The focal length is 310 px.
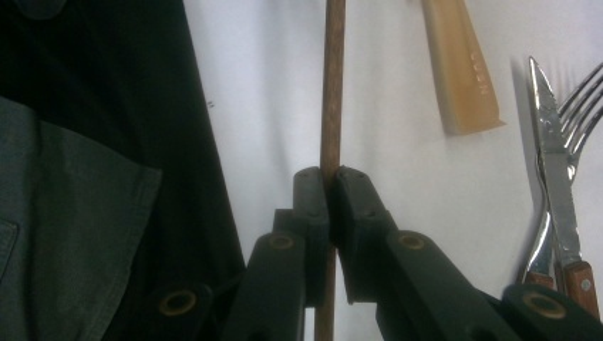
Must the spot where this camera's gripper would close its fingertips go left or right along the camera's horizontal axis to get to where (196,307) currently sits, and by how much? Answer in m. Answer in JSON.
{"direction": "left", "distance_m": 0.027}

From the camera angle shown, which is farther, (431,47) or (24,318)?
(24,318)

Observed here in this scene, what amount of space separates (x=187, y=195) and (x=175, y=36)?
0.10m

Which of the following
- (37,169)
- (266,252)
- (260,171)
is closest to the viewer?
(266,252)

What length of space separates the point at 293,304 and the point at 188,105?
0.536ft

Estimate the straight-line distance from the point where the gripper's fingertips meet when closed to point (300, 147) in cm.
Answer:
4.1

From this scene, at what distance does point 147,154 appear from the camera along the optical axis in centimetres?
19.0

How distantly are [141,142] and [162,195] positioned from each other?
35 mm

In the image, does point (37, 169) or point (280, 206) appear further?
point (37, 169)

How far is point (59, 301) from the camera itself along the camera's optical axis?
19.4cm

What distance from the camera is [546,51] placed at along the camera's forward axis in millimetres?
159

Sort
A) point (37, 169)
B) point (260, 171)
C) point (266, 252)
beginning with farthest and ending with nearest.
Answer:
point (37, 169), point (260, 171), point (266, 252)

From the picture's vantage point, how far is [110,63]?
0.19 meters

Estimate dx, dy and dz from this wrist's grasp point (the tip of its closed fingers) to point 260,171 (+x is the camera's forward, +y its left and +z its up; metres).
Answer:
(0.035, 0.028, 0.006)

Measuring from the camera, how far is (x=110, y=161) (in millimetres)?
190

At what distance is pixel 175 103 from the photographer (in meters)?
0.19

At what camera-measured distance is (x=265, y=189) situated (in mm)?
148

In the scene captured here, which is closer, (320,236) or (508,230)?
(320,236)

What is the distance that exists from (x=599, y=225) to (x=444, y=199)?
9.1 centimetres

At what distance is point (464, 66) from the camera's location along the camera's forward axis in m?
0.14

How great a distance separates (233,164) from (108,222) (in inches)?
4.23

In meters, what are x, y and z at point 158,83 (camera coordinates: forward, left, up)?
(0.188, 0.087, 0.054)

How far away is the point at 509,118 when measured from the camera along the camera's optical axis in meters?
0.16

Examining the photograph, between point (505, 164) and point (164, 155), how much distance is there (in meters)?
0.19

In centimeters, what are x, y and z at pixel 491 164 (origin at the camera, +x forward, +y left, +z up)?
(15.9, -9.8, 0.3)

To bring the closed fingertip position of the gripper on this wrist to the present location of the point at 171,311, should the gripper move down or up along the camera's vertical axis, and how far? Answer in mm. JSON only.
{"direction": "down", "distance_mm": 17}

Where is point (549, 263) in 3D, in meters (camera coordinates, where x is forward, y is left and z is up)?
(0.161, -0.131, -0.049)
